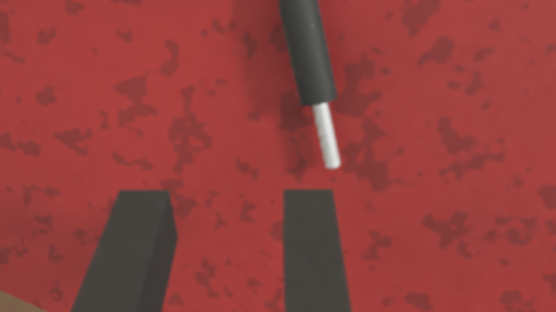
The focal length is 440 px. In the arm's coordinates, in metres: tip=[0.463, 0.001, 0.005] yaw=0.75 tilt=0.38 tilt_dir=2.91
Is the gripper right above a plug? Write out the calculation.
Plug: pixel (309, 56)
Where the gripper would land: (261, 160)
Offset right in the image ≈ 0.014 m
Offset up in the image ≈ 0.032 m
Image right, in the arm's axes = (cos(yaw), sin(yaw)) = (cos(0.75), sin(0.75)) = (0.732, 0.682)
Image up, in the arm's axes = (-sin(yaw), cos(yaw)) = (-0.682, 0.732)
Move = offset right * image right + offset up * image up = 0.014 * (0.732, 0.682) + 0.032 * (-0.682, 0.732) = (-0.012, 0.033) m
Target = tip + move = (0.463, 0.001) + (-0.012, 0.033) = (0.451, 0.034) m
Length of the move = sqrt((-0.012)^2 + 0.033^2) = 0.035 m
Lined up (within 0.02 m)? 0.035 >= 0.02, so no
